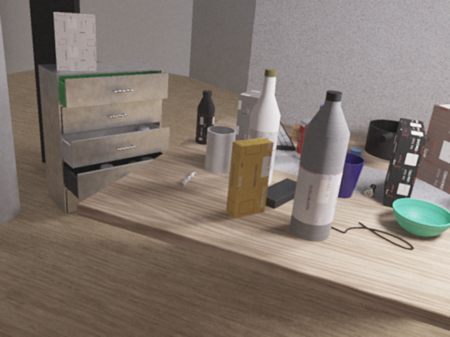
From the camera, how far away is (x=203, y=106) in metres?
1.39

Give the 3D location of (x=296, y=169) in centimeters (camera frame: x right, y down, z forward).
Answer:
(21.1, 0.3, 130.4)

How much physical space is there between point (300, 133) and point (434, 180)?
40.4 centimetres

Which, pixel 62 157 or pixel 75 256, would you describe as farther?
pixel 62 157

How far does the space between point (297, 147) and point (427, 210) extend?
443 mm

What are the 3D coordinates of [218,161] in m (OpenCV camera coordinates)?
(-0.018, -0.018, 1.214)

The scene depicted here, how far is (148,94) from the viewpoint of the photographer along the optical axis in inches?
98.66

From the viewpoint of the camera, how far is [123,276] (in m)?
2.04

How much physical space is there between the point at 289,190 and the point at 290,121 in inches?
34.54

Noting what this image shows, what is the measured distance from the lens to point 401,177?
1.08 m

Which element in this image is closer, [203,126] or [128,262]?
[203,126]

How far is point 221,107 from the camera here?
502.3cm

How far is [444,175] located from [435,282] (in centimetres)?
49.7

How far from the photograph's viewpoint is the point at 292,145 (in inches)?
57.47

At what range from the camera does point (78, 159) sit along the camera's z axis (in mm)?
2330

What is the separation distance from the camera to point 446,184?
123.4 centimetres

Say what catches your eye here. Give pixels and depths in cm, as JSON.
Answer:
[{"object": "mug", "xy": [219, 149], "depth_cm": 119.9}]

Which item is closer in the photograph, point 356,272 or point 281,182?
point 356,272
